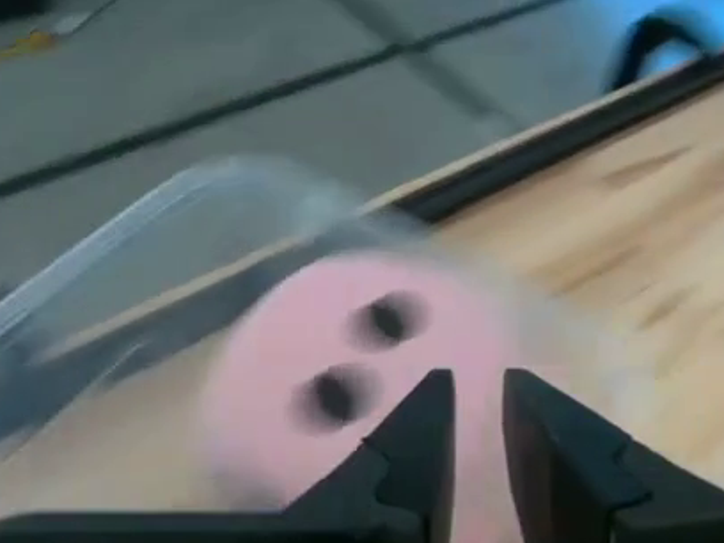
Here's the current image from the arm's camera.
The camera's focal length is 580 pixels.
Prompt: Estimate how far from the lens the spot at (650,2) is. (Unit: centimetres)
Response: around 236.3 cm

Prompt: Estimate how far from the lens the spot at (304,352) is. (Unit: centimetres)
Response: around 15.6 cm

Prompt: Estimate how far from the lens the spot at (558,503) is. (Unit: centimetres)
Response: around 7.2 cm

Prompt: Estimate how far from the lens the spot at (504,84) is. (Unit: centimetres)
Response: around 200.4 cm

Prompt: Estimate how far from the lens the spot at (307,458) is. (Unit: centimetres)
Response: around 13.7 cm

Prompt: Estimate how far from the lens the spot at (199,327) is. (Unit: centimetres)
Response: around 35.9 cm

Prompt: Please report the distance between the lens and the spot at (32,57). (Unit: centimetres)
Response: around 217.8 cm

